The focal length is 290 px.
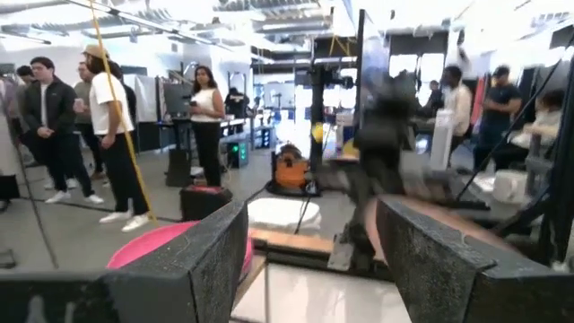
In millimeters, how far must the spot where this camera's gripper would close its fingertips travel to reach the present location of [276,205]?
1601

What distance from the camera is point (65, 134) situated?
314.0 cm

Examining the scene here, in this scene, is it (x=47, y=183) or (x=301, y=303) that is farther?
(x=47, y=183)

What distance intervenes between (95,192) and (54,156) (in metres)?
0.60

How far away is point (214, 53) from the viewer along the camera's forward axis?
4.99 m

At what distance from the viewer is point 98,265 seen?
215.3cm

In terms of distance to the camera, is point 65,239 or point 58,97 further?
point 58,97

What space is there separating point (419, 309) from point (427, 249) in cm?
2.0

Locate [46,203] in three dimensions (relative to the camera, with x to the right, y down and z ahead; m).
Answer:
(-2.867, 0.455, 3.382)

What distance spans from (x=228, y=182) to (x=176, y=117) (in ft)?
3.81

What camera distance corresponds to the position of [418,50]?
15.613ft

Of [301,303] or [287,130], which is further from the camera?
[287,130]

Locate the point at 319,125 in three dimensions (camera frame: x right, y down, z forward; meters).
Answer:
(0.117, -0.153, 1.131)

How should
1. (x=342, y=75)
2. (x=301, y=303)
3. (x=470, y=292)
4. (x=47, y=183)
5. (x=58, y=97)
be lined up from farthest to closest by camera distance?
(x=47, y=183) → (x=58, y=97) → (x=342, y=75) → (x=301, y=303) → (x=470, y=292)

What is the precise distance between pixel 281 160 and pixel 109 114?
1917mm

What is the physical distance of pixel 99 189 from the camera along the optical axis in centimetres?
369.5

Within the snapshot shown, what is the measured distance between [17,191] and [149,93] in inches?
87.18

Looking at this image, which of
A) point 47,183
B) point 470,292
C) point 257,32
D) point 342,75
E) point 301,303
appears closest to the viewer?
point 470,292

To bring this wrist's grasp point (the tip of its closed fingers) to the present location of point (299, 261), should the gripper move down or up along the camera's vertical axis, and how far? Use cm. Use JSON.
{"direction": "down", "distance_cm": 22.8}

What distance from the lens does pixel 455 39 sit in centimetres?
458.7

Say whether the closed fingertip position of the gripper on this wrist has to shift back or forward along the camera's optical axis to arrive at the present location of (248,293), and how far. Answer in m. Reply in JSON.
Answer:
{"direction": "forward", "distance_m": 0.529}

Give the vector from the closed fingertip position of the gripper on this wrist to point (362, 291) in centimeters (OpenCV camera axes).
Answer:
(15.3, 26.2, 53.3)

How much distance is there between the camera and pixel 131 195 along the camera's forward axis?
2817 mm

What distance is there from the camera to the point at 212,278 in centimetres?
7.0

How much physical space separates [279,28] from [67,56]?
3360mm

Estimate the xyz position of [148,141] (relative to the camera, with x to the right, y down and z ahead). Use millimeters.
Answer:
(-2477, -408, 5077)

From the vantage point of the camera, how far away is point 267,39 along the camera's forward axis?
16.293 feet
